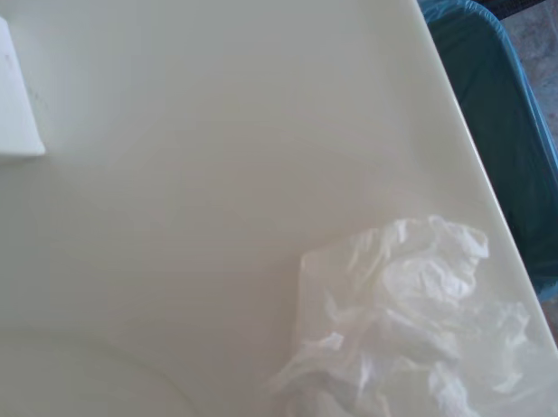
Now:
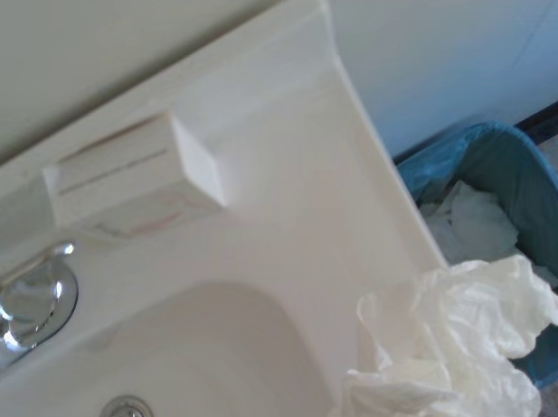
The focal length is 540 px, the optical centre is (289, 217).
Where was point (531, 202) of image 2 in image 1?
[481, 109]
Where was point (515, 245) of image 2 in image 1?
hidden
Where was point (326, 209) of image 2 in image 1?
[305, 168]
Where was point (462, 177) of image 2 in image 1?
hidden
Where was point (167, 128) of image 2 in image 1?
out of view
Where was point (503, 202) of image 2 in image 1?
hidden
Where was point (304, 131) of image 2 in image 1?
out of view
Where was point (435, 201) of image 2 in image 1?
hidden
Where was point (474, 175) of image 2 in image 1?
hidden
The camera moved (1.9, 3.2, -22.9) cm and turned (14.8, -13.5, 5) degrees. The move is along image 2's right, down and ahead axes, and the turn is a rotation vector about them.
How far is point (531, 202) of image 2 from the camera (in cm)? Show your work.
Same point in image 1: (481, 109)
Lens distortion: small
Without the rotation = (481, 109) rotated by (-14.8, 13.5, -5) degrees = (629, 222)
Shift in x = 629 - 531 = 98 px
Pixels from centre = 629 - 289 = 340 px
Depth = (focal length × move right - pixels from centre × move ahead) / shift = (540 × 1.9 - 340 × (-22.9)) / 98 = (1026 - (-7786)) / 98 = 8812 / 98 = 89.9 cm
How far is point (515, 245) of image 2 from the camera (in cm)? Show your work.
Same point in image 1: hidden, so can't triangulate
Estimated depth ≈ 103.2 cm
